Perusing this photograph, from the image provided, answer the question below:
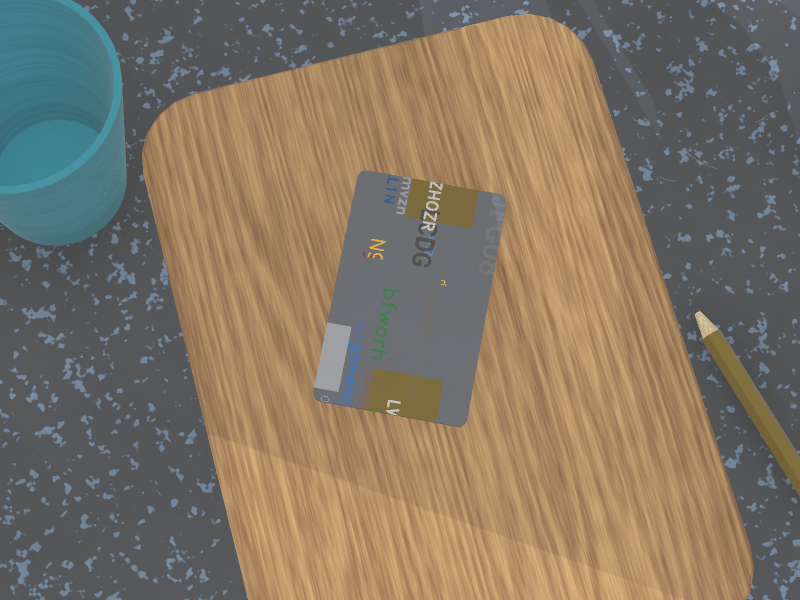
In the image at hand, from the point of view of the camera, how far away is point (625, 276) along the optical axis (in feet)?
2.09

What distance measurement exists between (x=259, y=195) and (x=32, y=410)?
0.19 meters

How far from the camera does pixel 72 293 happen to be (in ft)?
2.58

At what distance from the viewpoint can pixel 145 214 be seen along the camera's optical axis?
796mm

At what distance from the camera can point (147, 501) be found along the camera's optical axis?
76.1cm

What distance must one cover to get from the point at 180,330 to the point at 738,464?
245 millimetres

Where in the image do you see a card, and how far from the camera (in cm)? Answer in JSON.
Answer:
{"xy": [410, 298], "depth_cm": 63.4}

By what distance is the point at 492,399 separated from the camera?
0.62 metres

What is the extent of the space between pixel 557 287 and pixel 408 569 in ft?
0.37

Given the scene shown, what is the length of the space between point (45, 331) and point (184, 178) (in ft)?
0.54

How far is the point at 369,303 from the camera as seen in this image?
63.3 centimetres

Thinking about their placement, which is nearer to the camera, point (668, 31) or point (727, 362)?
point (727, 362)

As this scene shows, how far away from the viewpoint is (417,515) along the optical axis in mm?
614

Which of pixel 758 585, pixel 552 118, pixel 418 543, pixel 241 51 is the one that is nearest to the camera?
pixel 418 543

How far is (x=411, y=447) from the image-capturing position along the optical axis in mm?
620

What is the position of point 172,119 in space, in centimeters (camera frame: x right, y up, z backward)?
(-8.2, 6.5, -65.3)

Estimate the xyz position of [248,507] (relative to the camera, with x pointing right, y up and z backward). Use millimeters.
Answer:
(-51, -70, -614)

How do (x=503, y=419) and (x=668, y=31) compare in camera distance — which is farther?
(x=668, y=31)
